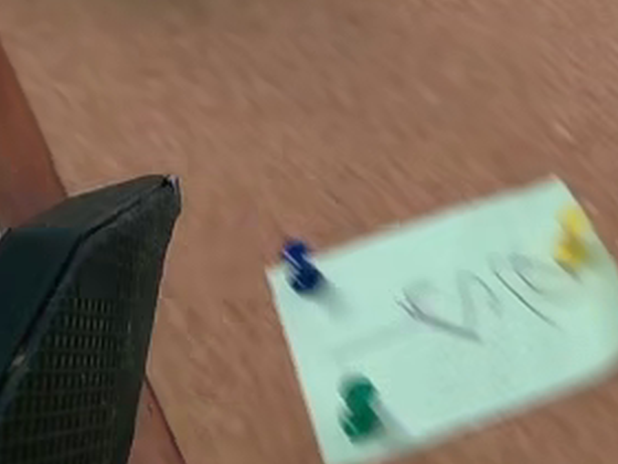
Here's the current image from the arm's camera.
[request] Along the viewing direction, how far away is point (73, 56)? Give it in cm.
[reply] approximately 25.9 centimeters
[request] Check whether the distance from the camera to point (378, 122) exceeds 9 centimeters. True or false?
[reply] true
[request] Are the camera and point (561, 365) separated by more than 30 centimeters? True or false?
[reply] false
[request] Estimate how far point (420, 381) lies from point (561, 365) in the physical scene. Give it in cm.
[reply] approximately 3.0 centimeters
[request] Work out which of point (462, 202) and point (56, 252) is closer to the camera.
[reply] point (56, 252)
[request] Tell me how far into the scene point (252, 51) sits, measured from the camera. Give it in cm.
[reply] approximately 25.2 centimeters
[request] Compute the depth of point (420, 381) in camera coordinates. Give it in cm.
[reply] approximately 18.4 centimeters
